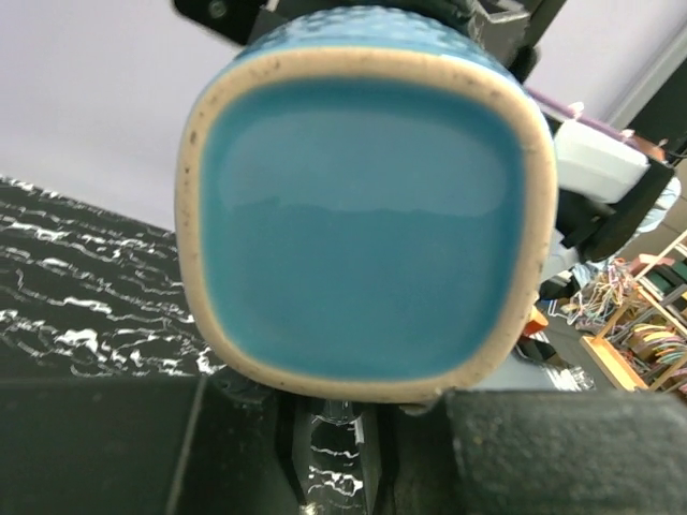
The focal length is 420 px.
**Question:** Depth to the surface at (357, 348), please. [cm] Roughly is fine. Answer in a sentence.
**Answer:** From where the picture was taken, the surface at (357, 348) is about 7 centimeters away.

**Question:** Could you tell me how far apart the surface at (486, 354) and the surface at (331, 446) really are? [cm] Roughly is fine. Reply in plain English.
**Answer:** Straight-line distance, the surface at (486, 354) to the surface at (331, 446): 50 centimeters.

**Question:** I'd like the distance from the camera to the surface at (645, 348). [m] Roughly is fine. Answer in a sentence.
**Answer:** The depth of the surface at (645, 348) is 2.98 meters.

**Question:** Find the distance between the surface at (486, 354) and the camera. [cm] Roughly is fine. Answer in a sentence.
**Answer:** The surface at (486, 354) appears at a camera distance of 6 centimeters.

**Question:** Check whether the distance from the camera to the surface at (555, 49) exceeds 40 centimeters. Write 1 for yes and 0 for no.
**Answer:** 1

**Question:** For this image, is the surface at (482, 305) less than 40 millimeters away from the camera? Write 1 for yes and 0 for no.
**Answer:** 0

